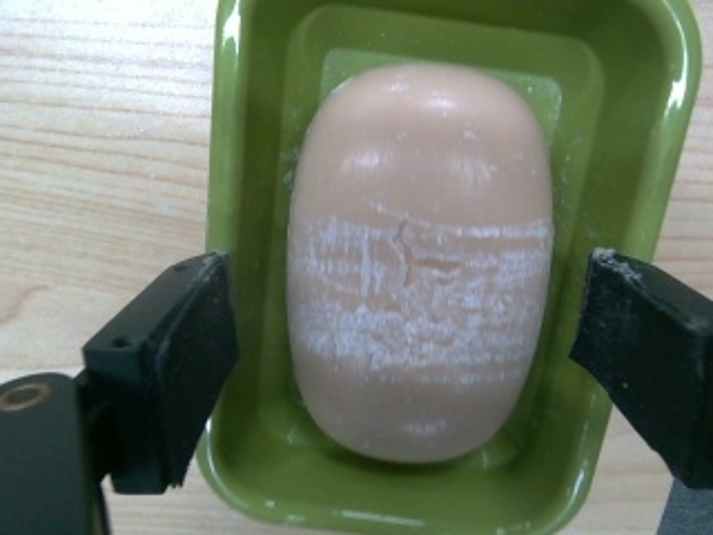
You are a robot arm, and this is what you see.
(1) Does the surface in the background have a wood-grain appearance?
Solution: Yes, it does.
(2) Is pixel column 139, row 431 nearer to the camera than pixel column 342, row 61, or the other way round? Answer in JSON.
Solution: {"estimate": "pixel column 139, row 431"}
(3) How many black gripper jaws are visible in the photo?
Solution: Two black gripper jaws are visible.
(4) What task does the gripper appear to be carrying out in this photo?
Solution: Grasping or placing a rounded, soap-like bar
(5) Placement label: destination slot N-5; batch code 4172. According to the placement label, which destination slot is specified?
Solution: The specified destination slot is N-5.
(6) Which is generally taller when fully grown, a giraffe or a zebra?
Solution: A fully grown giraffe is generally taller than a zebra.
